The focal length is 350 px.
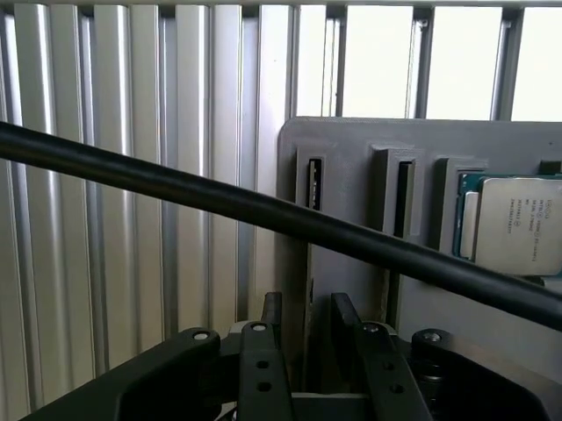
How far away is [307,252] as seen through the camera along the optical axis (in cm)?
16.7

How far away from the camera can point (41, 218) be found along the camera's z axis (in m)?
0.179

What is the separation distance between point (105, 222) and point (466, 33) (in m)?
0.197

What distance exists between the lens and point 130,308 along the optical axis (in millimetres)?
183

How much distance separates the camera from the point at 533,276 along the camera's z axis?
153 millimetres

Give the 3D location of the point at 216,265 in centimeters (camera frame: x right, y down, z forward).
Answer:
(-3.3, 2.6, 17.8)

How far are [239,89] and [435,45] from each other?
0.094 meters

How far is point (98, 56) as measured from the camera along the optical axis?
0.167m

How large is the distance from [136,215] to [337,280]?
107 mm

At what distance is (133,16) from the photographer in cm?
16.4

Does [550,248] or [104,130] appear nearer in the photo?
[550,248]

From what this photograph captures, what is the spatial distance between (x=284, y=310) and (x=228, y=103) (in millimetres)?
106

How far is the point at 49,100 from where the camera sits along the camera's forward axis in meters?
0.171

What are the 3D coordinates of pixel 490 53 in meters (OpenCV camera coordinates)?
(0.096, -0.074, 0.156)

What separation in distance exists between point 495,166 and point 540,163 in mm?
20

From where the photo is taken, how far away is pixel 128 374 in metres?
0.082

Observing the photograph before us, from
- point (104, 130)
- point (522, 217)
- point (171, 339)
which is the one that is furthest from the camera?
point (104, 130)

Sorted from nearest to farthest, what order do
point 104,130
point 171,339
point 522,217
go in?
point 171,339 → point 522,217 → point 104,130

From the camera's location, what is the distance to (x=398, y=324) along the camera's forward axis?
0.510 feet

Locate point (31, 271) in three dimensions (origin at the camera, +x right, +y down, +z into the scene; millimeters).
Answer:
(-134, 31, 184)

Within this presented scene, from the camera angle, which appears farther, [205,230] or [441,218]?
[205,230]

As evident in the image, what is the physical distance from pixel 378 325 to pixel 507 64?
0.136 m

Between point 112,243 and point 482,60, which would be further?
point 112,243
